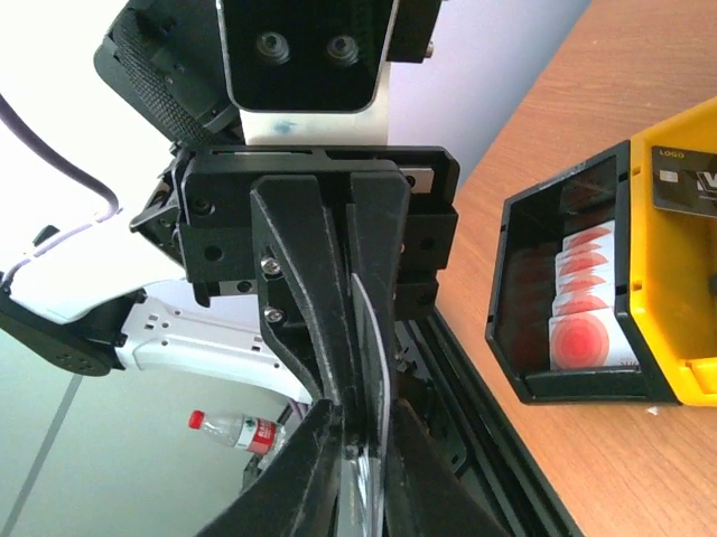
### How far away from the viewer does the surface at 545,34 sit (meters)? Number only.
0.648

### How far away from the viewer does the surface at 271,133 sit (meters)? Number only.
0.155

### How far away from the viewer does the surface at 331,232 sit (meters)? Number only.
0.122

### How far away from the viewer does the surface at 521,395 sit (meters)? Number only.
0.353

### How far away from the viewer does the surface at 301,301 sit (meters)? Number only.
0.112

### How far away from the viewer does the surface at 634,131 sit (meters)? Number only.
0.415

